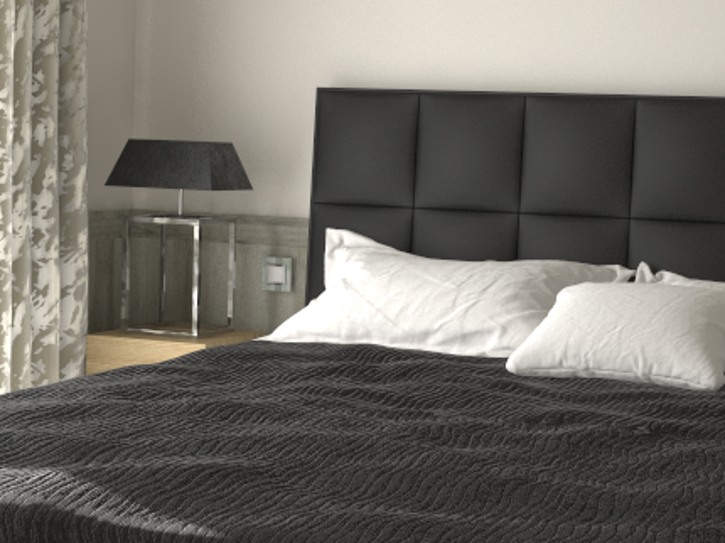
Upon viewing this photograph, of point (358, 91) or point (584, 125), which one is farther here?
point (358, 91)

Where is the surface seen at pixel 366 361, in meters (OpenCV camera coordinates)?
(0.02, 0.27, 4.42)

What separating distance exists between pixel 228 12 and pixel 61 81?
0.75 meters

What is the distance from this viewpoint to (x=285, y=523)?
2.49 m

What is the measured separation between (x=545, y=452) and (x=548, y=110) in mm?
2224

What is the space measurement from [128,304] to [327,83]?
3.95 feet

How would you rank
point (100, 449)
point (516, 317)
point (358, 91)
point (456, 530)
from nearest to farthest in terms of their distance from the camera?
1. point (456, 530)
2. point (100, 449)
3. point (516, 317)
4. point (358, 91)

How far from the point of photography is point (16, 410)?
340 cm

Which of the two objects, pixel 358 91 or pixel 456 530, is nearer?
pixel 456 530

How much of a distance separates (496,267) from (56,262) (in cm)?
153

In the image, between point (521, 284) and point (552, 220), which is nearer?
point (521, 284)

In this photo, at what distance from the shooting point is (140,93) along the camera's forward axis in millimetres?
5856

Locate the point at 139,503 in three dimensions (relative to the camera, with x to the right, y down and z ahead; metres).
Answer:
(-0.38, 0.40, 2.63)

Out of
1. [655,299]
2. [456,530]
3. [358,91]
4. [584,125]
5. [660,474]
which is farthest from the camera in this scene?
[358,91]

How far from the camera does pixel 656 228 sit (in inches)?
193

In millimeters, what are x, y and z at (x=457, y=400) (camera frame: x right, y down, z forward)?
(240, 323, 3699)

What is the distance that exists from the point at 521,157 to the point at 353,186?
0.64 meters

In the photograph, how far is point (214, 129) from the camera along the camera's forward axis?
5729mm

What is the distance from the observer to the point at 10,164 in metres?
5.01

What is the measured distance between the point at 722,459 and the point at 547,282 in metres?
1.80

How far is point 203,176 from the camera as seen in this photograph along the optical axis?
17.2 feet

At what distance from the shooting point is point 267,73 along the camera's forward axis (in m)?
5.62

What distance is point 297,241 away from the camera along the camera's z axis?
5615 millimetres
